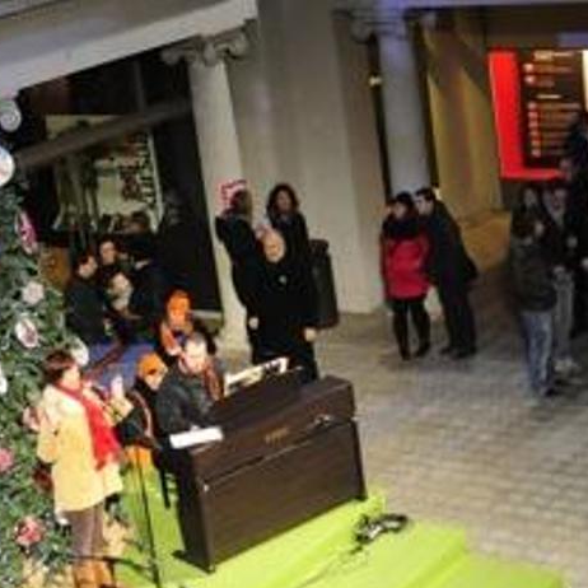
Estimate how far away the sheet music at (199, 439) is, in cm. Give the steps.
Opposite edges: (169, 443), (223, 431)
Physical size ≈ 33.2 cm
Size in pixels = √((223 − 169)² + (443 − 431)²) = 55 px
Focal length ≈ 1800 px
Depth = focal length × physical size / size in pixels = 1800 × 33.2 / 55 = 1086.5 cm
